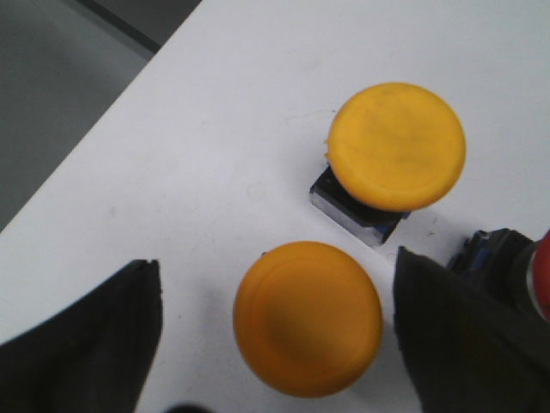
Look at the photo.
Measure how much further back pixel <87, 151> is relative to pixel <368, 354>. No need to be exact.
0.10 m
From this vantage point, how far off is pixel <342, 385>? No need to be exact.
0.10 m
the depth at pixel <449, 63>? No need to be exact.
0.21 m
the depth at pixel <357, 241>? No need to be exact.
0.19 m
Between pixel <342, 385> and pixel <392, 140>, what's the distance? No need to be exact.
0.06 m
Looking at this photo, what's the depth of pixel <244, 207>? No need to be exact.
0.19 m
Estimate depth: pixel <392, 140>. No need to be exact.
0.12 m
